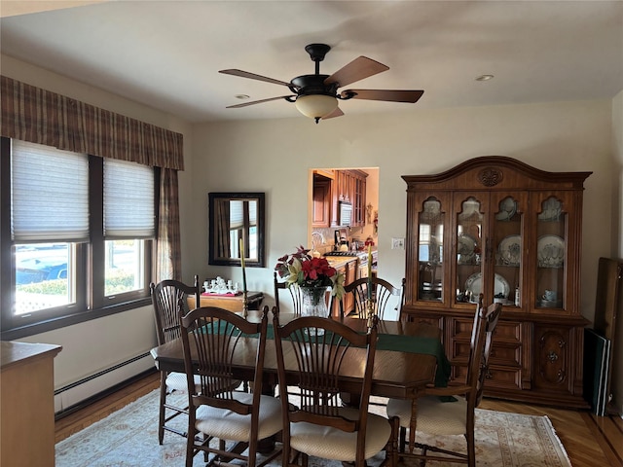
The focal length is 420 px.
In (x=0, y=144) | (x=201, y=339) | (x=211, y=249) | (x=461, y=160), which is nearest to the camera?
(x=201, y=339)

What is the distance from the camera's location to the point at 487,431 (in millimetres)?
3074

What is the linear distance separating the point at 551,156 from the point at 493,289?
1.37m

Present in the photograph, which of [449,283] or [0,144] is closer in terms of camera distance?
[0,144]

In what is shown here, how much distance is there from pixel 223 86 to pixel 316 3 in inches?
62.2

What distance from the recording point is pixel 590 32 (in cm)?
243

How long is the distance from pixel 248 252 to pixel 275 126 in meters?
1.45

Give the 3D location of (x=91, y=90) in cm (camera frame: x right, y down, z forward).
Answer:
(-186, -120, 352)

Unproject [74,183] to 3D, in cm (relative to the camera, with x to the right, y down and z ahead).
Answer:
(-193, -41, 340)

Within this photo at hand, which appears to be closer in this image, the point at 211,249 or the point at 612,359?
the point at 612,359

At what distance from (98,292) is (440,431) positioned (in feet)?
9.73

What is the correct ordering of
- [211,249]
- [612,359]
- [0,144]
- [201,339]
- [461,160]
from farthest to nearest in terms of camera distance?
[211,249]
[461,160]
[612,359]
[0,144]
[201,339]

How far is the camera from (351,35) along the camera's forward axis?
2494mm

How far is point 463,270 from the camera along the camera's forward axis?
3.89m

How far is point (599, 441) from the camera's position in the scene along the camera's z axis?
118 inches

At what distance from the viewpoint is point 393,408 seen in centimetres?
238

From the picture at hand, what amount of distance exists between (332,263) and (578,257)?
2.99 m

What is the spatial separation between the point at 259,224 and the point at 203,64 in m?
2.05

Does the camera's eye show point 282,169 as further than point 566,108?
Yes

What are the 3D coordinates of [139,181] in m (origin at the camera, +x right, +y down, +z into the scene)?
(-1.69, -0.51, 4.12)

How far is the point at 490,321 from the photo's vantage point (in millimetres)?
2268

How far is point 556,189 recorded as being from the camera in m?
3.55

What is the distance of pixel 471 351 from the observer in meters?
2.29
